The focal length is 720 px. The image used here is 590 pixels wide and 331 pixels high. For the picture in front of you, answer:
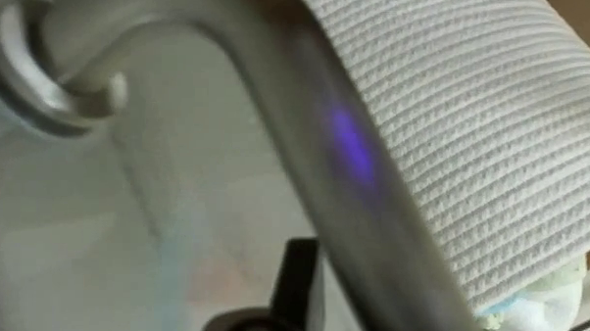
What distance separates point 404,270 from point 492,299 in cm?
33.2

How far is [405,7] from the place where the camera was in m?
0.487

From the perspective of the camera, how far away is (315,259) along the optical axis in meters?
0.143

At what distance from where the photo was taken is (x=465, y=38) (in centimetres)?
48.6

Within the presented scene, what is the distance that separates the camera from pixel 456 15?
49.4 centimetres

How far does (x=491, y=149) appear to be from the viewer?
450 millimetres

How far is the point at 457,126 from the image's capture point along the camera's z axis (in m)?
0.455

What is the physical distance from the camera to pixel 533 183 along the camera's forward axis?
1.451 feet

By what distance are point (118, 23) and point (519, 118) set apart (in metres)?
0.365

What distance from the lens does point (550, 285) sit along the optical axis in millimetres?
656

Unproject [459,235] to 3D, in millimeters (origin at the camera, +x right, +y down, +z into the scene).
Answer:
(102, 43, 435)

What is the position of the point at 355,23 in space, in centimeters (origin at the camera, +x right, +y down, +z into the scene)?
(4.1, -9.5, 48.0)

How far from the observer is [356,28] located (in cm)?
47.8

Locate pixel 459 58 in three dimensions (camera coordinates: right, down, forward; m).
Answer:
(0.111, -0.072, 0.476)
